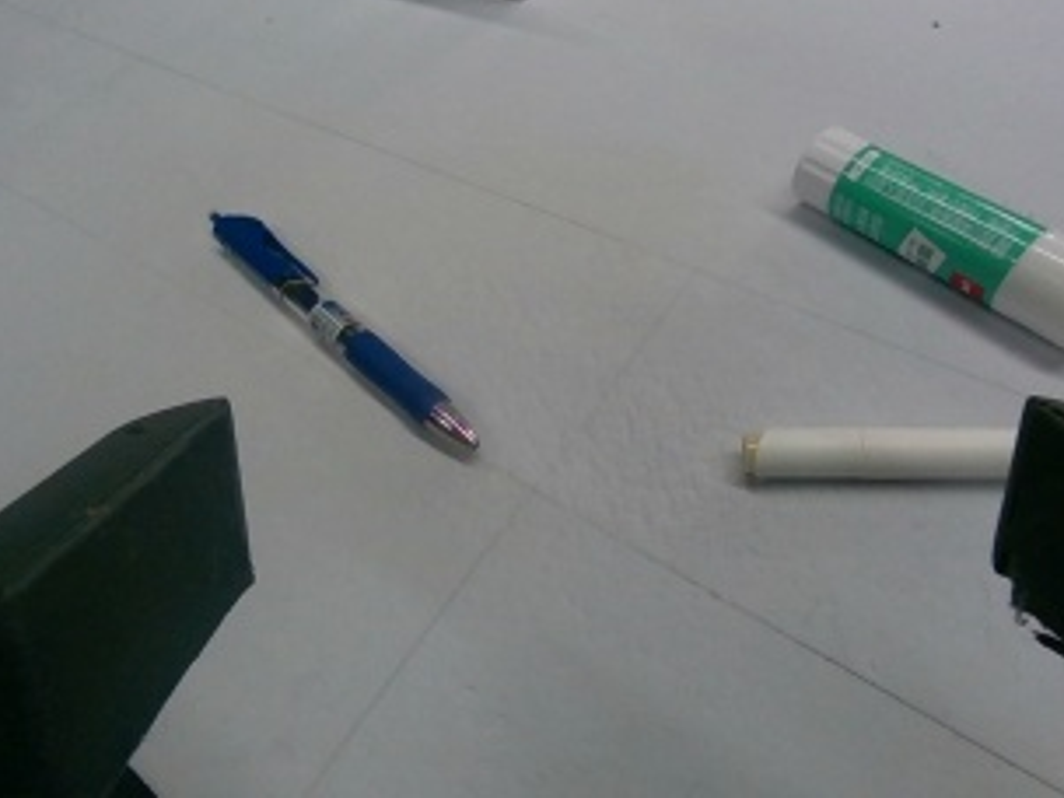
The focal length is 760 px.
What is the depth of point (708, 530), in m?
0.195
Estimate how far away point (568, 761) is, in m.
0.168
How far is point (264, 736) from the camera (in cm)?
17.8
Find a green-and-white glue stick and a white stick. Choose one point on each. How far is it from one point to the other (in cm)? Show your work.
Green-and-white glue stick: pixel (964, 232), depth ≈ 21.4 cm
White stick: pixel (873, 453), depth ≈ 19.4 cm
Gap in the image plane ≈ 6.9 cm
Depth gap = 21.4 - 19.4 = 2.0 cm
Total distance = √(gap in the image plane² + depth gap²) = √(6.9² + 2.0²) = 7.2 cm
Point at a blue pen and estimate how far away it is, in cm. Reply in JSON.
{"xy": [341, 330], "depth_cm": 23.8}
